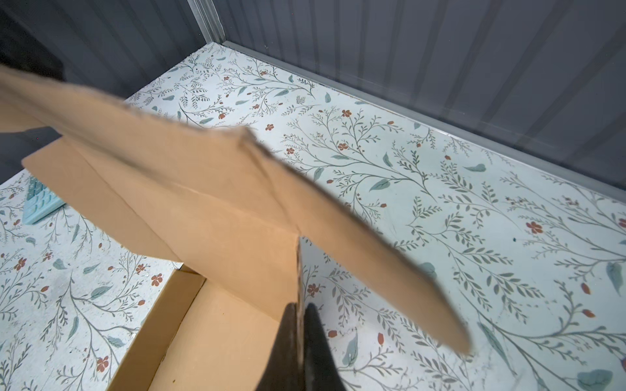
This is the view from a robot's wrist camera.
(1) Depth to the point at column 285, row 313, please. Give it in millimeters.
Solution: 85 millimeters.
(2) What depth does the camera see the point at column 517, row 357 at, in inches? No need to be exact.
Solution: 8 inches.
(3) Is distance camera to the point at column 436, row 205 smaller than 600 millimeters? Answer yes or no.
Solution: Yes.
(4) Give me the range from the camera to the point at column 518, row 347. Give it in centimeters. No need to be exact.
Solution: 21 centimeters.
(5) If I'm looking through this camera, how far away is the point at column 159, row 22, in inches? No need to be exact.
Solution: 22 inches.
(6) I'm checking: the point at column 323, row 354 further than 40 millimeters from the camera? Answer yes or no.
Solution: Yes.
